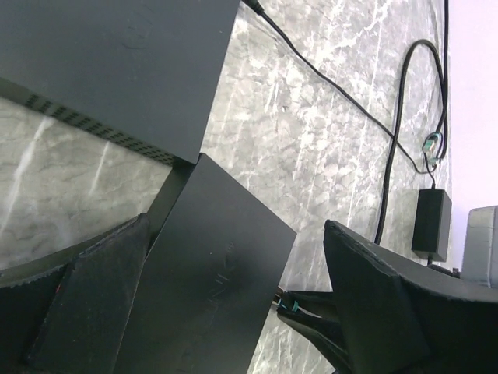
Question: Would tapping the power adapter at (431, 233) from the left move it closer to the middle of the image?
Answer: No

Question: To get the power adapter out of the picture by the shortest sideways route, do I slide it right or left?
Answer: Right

